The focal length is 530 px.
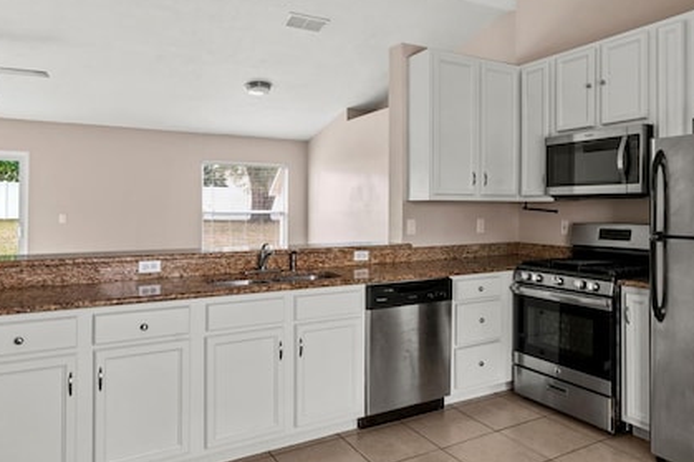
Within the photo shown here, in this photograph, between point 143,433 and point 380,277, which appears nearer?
point 143,433

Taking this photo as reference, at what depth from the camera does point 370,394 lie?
3.23 metres

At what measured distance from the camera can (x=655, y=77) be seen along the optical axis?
2.99 m

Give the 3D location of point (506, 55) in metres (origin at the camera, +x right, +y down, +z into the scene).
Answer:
(1.41, -1.55, 4.53)

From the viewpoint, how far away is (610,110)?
3.27 metres

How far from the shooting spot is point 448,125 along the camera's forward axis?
378cm

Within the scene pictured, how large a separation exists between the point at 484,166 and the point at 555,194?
562mm

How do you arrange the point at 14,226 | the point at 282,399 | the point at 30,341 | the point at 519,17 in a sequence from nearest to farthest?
the point at 30,341
the point at 282,399
the point at 519,17
the point at 14,226

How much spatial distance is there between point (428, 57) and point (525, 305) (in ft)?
6.16

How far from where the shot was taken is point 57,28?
15.5ft

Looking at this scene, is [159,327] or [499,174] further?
[499,174]

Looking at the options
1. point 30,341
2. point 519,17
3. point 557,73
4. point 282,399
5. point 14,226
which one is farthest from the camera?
point 14,226

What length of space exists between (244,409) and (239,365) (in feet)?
0.78

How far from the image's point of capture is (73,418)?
2508mm

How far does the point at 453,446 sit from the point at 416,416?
1.50 ft

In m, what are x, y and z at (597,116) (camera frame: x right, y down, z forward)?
(1.67, -0.76, 3.37)

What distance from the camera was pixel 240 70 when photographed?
577 cm

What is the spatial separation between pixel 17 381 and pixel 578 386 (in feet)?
9.53

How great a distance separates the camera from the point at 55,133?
7252 mm

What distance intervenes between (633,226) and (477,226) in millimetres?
1302

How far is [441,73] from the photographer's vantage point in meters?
3.73

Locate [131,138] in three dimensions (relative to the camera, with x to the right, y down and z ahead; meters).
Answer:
(-2.93, -1.29, 7.65)

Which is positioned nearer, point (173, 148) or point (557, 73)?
point (557, 73)
